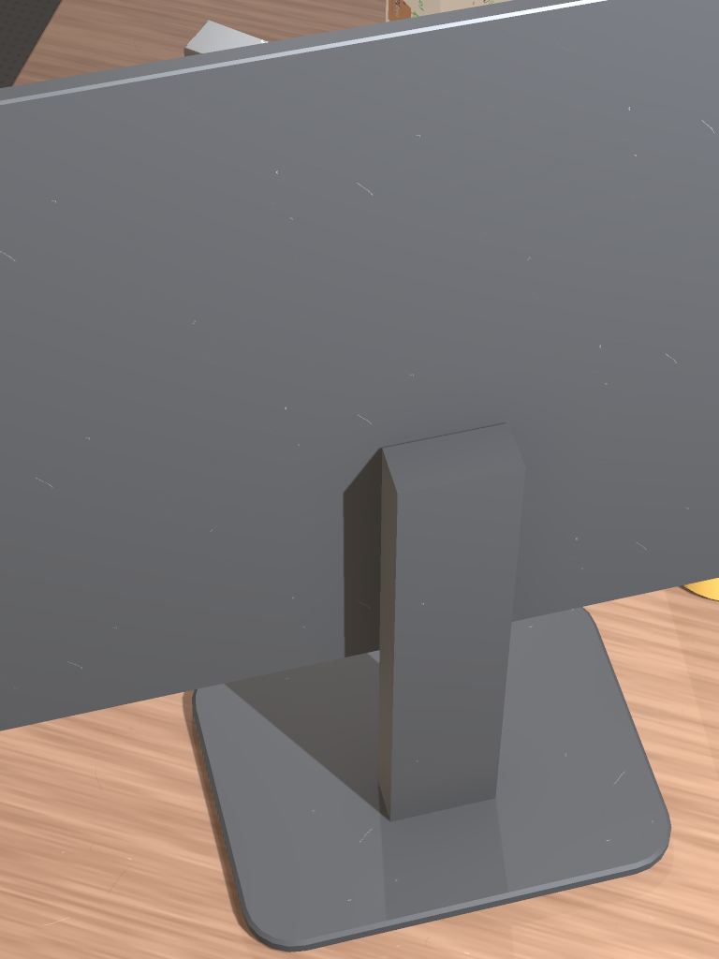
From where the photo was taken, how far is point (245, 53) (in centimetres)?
80.8

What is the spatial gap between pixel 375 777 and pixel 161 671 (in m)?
0.170

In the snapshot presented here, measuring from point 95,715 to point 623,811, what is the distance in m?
0.278

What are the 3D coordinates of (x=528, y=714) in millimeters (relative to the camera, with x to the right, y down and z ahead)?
(88, 122, 1227)

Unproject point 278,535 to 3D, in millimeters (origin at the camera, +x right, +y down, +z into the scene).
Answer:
(-35, 24, 1022)

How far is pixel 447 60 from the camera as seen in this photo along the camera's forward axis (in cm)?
82.9

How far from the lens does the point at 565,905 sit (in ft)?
3.841

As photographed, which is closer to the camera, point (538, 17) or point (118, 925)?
point (538, 17)

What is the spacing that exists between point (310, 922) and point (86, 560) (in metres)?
0.254

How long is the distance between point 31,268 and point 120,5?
0.763 m

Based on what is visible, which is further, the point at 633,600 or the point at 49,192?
the point at 633,600

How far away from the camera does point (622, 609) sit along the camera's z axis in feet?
4.199

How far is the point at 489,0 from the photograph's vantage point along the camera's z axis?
139.2 cm

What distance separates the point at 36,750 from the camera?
48.23 inches

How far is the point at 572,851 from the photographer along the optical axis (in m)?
1.178

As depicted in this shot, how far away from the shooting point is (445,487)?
0.980 meters

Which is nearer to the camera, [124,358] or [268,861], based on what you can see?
[124,358]
